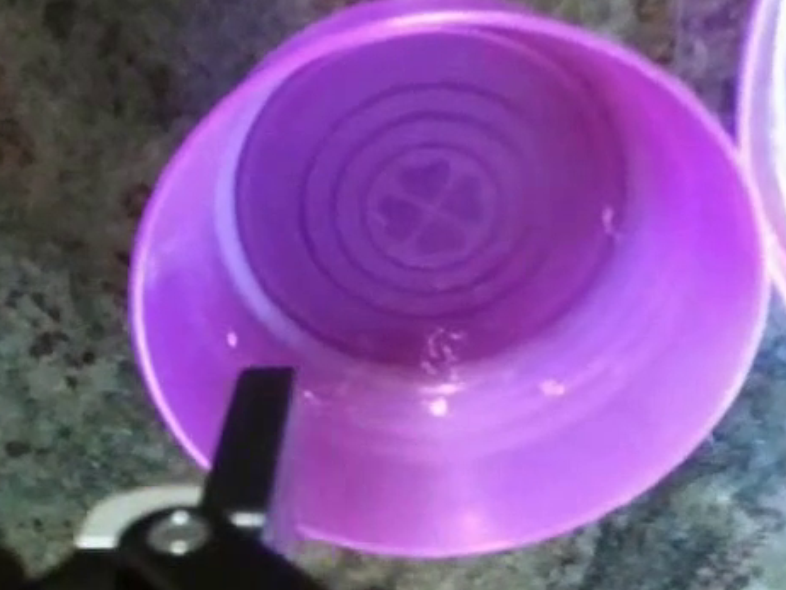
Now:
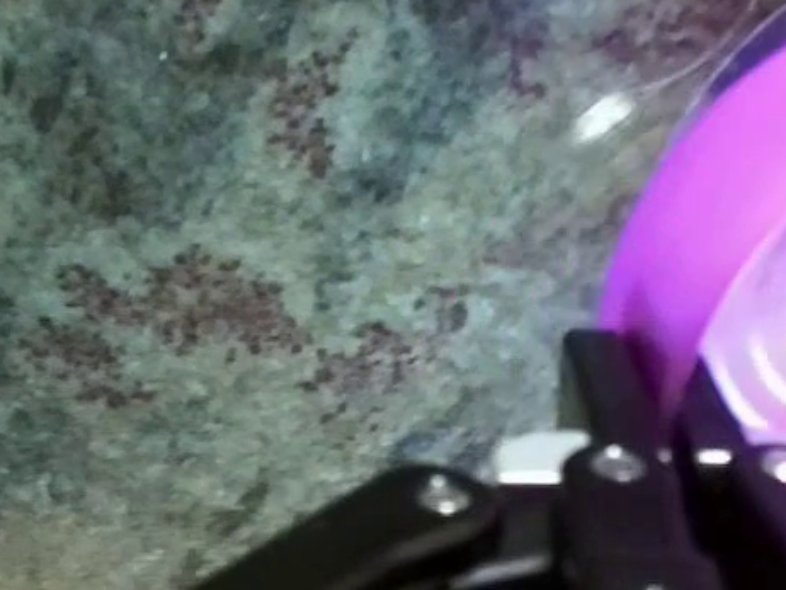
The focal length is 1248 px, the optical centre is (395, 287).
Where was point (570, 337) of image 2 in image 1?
moved
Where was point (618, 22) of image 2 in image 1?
out of view
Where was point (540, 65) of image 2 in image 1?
out of view
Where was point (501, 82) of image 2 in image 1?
out of view
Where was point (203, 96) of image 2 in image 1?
out of view
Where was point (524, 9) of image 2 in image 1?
out of view
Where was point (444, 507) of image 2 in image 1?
on the gripper
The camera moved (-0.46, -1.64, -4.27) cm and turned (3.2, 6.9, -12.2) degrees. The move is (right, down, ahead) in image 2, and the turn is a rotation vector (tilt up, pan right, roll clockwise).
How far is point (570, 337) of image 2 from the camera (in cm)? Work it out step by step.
Match in image 1: it moved, so can't triangulate
Depth by eye ≈ 16.7 cm
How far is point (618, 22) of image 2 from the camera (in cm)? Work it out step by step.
Match in image 1: out of view, so can't triangulate
Depth by eye ≈ 28.2 cm
